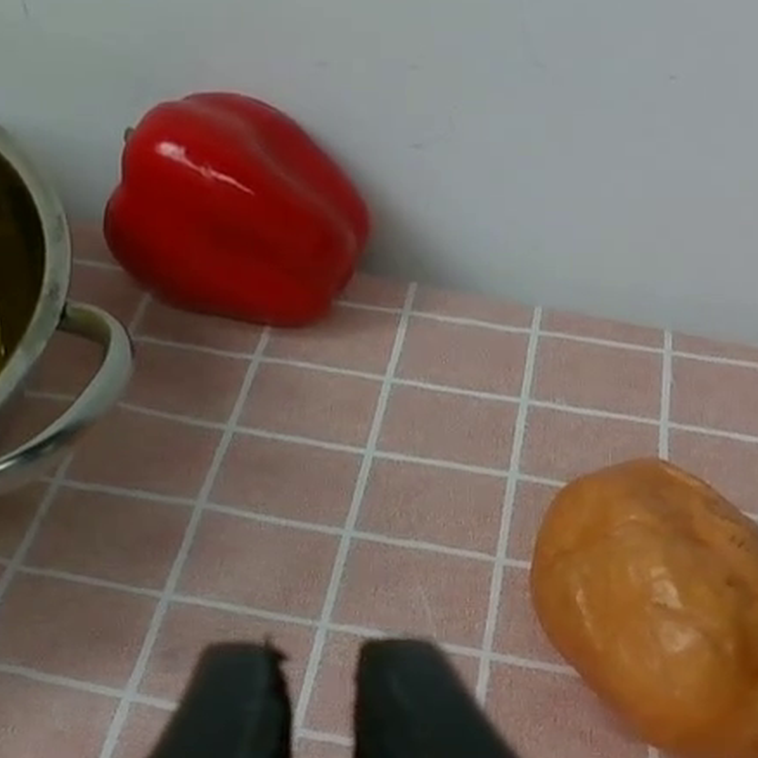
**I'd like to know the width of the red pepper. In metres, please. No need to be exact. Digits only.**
0.09

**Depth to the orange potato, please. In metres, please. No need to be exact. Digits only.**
0.39

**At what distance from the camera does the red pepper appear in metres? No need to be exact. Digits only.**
0.53

